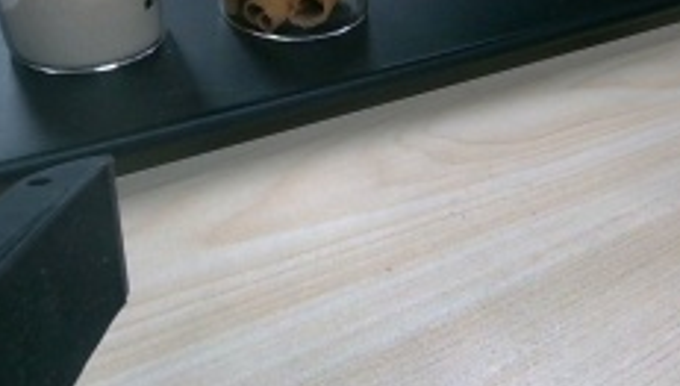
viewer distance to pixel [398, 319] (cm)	16.6
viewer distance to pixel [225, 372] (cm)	15.4
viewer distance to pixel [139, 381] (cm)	15.2
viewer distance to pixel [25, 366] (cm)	7.4
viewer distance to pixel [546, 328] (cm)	16.4
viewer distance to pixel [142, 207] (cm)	19.8
